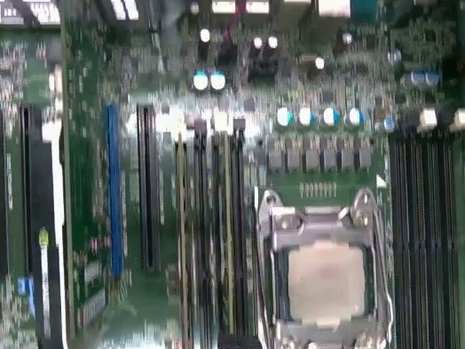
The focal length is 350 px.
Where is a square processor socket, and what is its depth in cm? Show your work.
Position in the image: (323, 279)
Edge pixels: (258, 278), (386, 276)
Apparent size = sqrt((386 - 258)**2 + (278 - 276)**2) = 128 px
Real size ~ 7.4 cm
Distance from the camera = focal length * real size / apparent size = 350 * 7.4 / 128 = 20.2 cm
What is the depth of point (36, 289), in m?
0.122
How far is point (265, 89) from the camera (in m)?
0.199
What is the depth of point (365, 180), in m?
0.203
